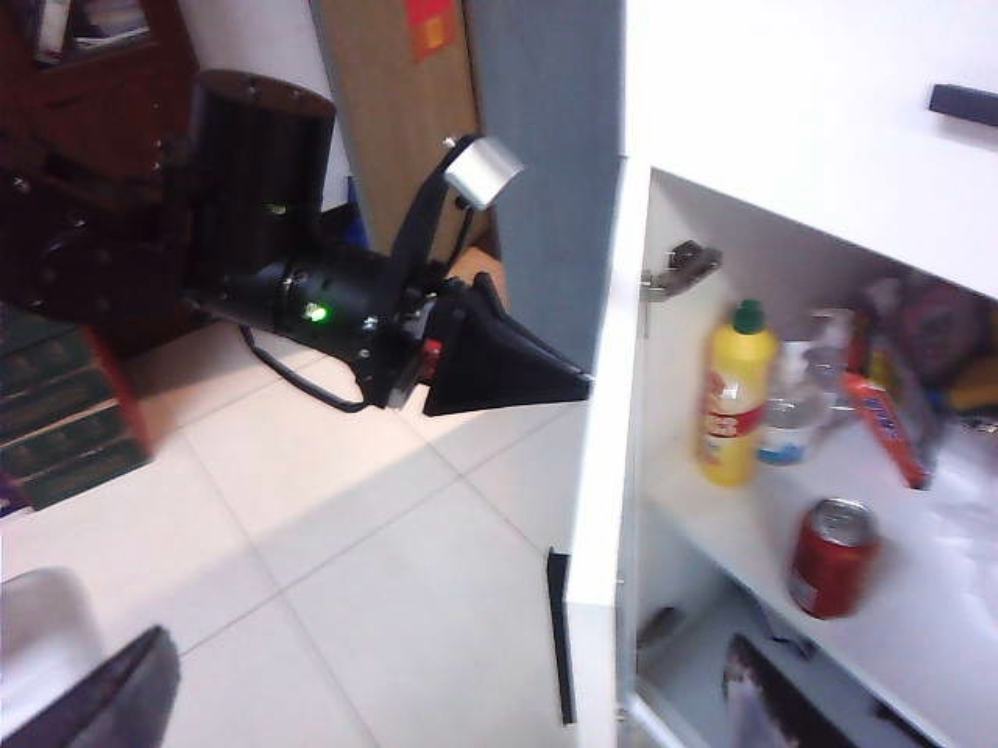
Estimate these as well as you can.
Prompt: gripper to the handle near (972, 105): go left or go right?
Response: Right

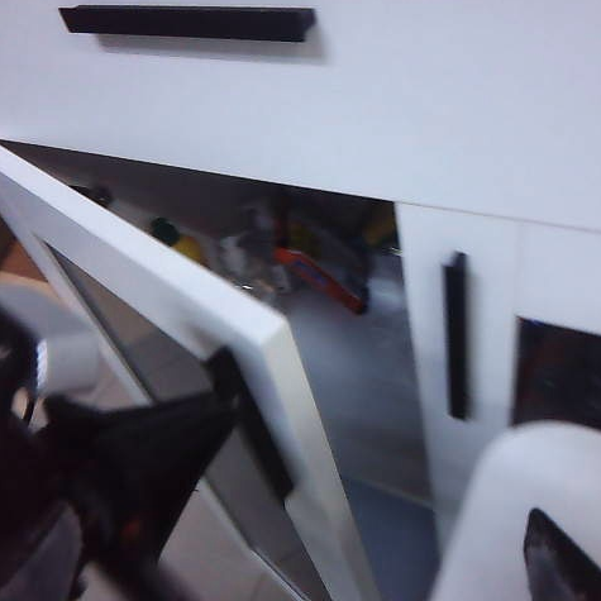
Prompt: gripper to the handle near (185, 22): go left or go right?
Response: Left

